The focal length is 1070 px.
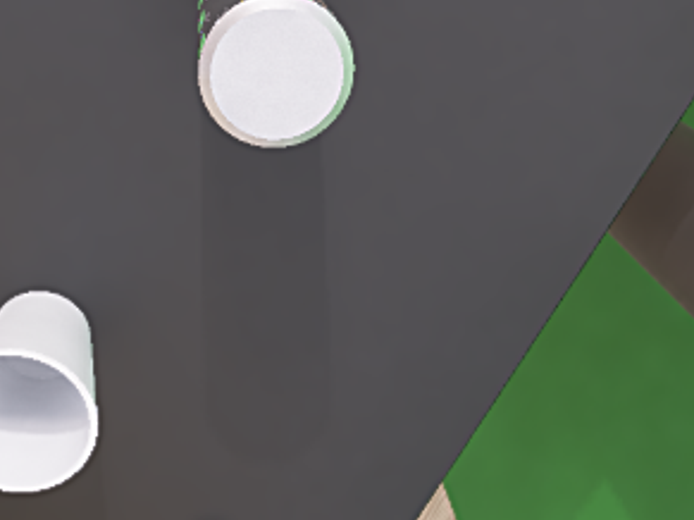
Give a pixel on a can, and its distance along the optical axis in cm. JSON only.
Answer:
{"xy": [270, 53], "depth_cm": 36.1}

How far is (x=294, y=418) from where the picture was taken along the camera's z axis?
56.9 cm

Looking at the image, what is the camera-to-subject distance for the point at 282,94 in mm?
367

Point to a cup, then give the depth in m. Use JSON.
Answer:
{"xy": [22, 399], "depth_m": 0.520}

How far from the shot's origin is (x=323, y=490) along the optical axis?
58.8 centimetres

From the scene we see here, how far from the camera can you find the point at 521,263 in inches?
21.72

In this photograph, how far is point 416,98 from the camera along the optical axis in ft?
1.682

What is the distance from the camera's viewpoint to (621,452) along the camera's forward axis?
3.345ft

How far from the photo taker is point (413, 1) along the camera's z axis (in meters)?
0.495

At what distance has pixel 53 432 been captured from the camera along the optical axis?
0.498 metres
